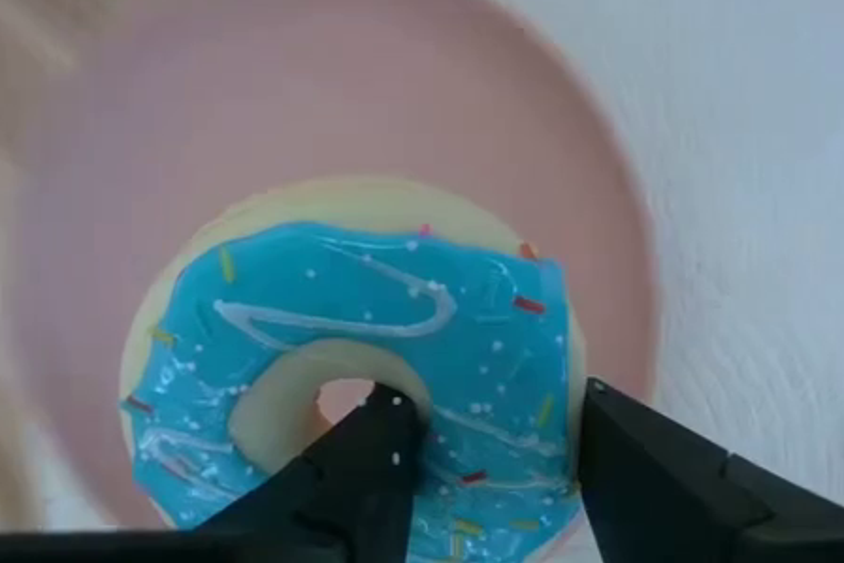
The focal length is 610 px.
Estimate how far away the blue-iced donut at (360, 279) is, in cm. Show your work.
Actual size ~ 7.2 cm
Edges: (152, 291), (571, 470)
Size in pixels = sqrt((571 - 152)**2 + (470 - 291)**2) = 456 px
Depth = focal length * actual size / size in pixels = 610 * 7.2 / 456 = 9.6 cm
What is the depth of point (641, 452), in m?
0.077
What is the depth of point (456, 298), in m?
0.087
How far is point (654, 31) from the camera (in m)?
0.169
